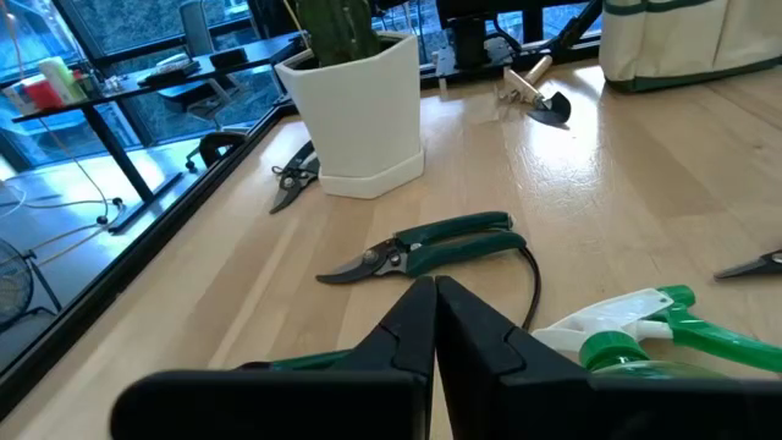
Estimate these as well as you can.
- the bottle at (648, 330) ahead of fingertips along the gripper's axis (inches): 2.9
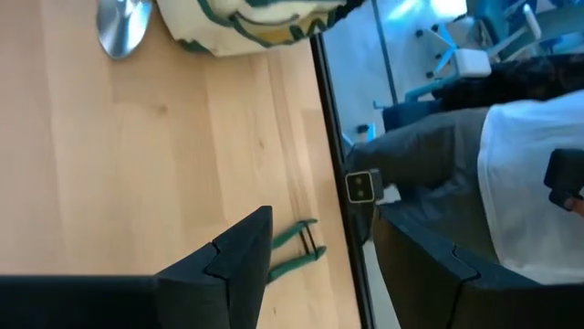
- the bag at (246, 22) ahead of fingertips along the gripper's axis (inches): 7.8
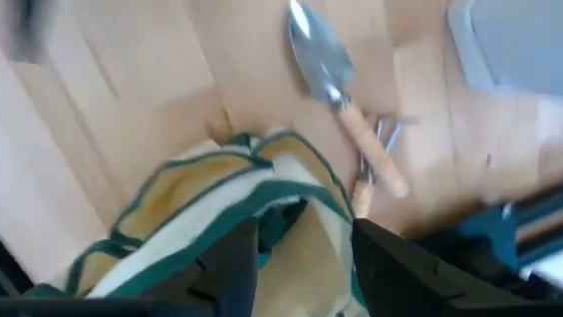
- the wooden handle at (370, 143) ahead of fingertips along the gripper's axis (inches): 6.1
